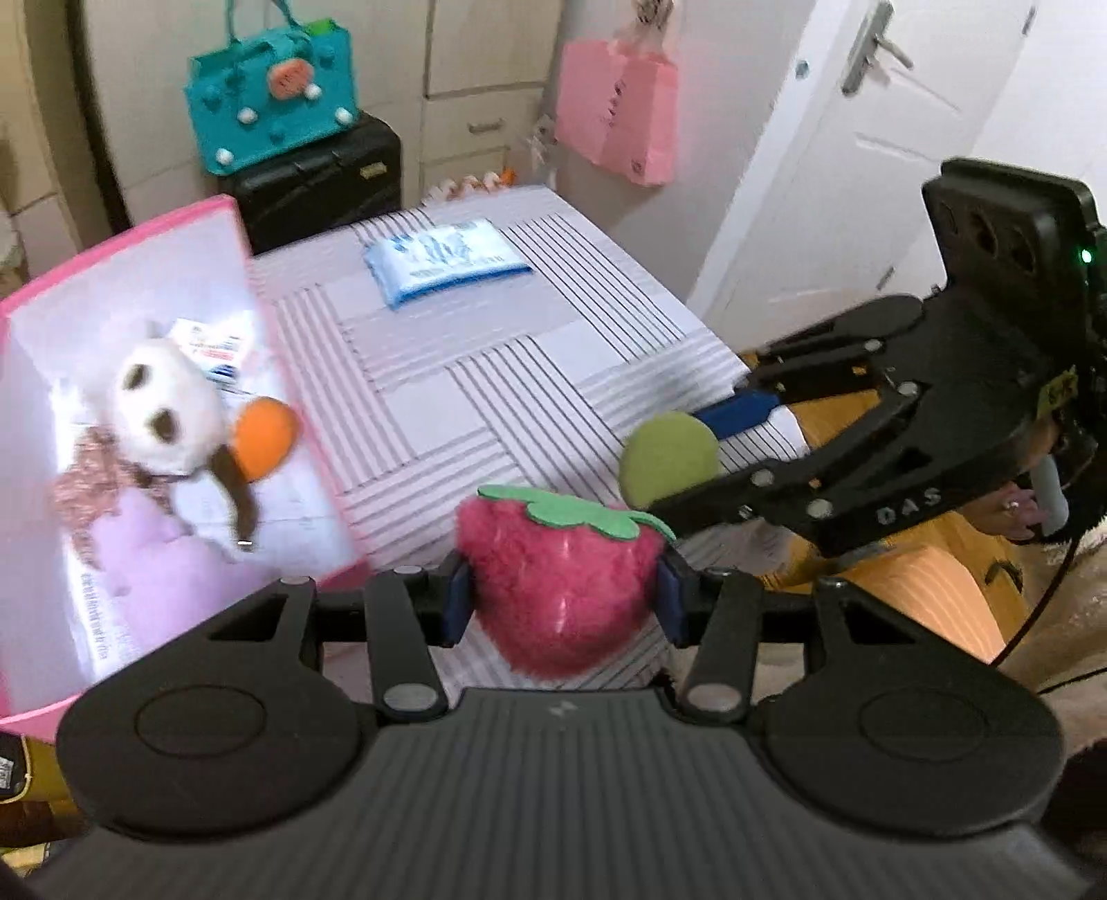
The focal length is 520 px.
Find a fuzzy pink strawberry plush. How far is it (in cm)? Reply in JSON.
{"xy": [557, 589], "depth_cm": 11.9}
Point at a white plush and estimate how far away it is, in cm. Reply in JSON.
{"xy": [167, 409], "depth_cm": 22.9}
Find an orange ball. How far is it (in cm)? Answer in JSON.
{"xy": [267, 440], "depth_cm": 27.4}
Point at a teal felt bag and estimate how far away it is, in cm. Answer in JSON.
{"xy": [274, 94], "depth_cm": 60.7}
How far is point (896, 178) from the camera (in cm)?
100.7
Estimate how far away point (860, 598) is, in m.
0.085
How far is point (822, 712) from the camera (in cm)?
5.1
